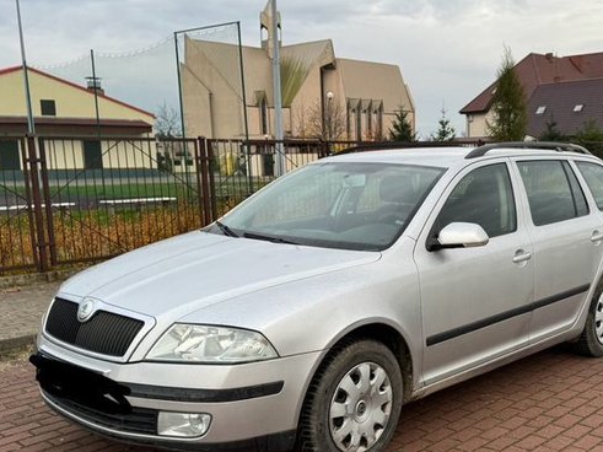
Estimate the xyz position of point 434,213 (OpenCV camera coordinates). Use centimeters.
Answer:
(79, -8, 419)

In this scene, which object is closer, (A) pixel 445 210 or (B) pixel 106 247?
(A) pixel 445 210

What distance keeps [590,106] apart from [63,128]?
39060mm

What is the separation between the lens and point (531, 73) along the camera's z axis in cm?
6553

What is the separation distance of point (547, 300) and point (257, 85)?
50.3 m

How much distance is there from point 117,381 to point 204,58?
39.7m

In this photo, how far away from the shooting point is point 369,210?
4424mm

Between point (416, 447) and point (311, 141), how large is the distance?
839cm

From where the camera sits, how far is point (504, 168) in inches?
190

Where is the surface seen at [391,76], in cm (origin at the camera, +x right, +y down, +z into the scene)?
(919, -1518, 7315)

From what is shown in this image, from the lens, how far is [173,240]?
4803 mm

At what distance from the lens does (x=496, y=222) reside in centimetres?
457

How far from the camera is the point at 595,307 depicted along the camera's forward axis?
5397mm

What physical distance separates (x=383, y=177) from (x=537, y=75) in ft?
216

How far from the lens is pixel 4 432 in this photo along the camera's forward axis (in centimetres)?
454

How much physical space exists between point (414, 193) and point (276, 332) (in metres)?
1.50

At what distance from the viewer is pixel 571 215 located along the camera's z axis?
17.1ft

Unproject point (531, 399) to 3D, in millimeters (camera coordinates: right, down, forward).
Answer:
(1573, 1190, 4714)

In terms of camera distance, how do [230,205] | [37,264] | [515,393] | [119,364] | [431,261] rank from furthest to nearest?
[230,205] > [37,264] > [515,393] > [431,261] > [119,364]

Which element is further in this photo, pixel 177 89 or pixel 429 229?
pixel 177 89

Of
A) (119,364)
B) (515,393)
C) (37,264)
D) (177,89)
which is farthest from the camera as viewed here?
(177,89)

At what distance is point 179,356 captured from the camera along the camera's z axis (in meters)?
3.29

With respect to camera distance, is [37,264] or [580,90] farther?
[580,90]
